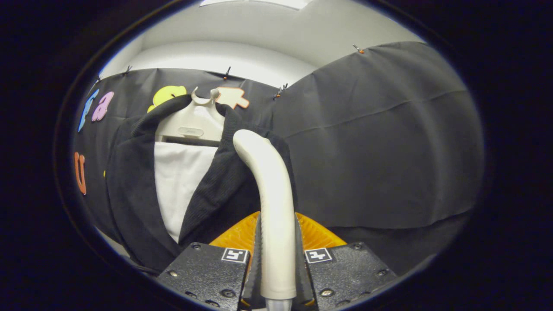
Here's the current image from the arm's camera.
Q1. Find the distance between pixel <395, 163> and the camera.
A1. around 24.8 centimeters

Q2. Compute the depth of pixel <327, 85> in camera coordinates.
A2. around 44.8 centimeters

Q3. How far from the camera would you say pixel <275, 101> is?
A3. around 76.4 centimeters

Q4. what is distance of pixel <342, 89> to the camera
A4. around 39.3 centimeters

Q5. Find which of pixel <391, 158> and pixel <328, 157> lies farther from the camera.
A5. pixel <328, 157>

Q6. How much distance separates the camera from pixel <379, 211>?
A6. around 25.9 centimeters

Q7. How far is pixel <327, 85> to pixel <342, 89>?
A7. around 8.0 centimeters

